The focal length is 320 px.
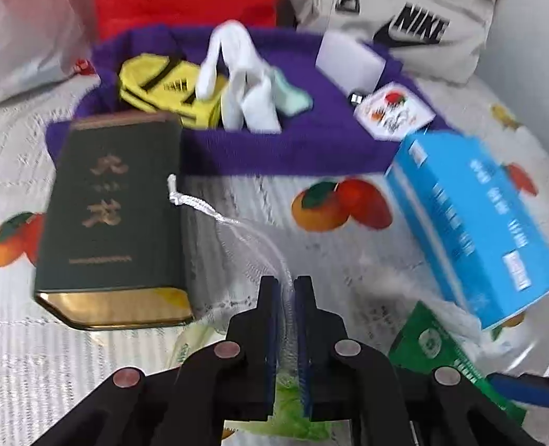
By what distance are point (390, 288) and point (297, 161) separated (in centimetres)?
11.8

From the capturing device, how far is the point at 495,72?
0.541m

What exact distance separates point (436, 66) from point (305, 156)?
325 millimetres

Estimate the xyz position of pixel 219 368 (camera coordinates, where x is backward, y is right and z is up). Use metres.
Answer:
(-0.069, -0.013, -0.034)

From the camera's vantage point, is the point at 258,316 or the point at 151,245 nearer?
the point at 258,316

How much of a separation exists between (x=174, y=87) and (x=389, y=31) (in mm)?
293

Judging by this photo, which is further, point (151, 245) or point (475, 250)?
point (475, 250)

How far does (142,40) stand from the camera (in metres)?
0.306

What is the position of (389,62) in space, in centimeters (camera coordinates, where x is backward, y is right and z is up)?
(-34.8, 14.3, 19.9)

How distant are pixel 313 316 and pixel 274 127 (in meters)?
0.176

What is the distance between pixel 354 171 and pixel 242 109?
10.6 centimetres

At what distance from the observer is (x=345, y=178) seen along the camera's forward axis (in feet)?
0.872

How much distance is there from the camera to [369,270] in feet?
0.721

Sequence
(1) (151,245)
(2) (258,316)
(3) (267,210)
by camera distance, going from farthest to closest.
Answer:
(3) (267,210) > (1) (151,245) > (2) (258,316)

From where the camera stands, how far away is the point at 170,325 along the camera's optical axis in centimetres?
17.6

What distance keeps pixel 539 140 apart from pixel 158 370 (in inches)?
29.27

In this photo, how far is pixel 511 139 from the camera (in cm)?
37.1

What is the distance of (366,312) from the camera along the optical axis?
20.1 centimetres

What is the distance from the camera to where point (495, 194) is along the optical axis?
0.649ft

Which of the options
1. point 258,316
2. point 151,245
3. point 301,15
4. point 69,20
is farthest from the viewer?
point 301,15

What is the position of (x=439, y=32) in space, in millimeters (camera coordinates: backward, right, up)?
(-360, 238, 270)

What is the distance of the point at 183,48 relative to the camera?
1.096ft

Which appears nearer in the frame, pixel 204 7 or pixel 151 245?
pixel 151 245
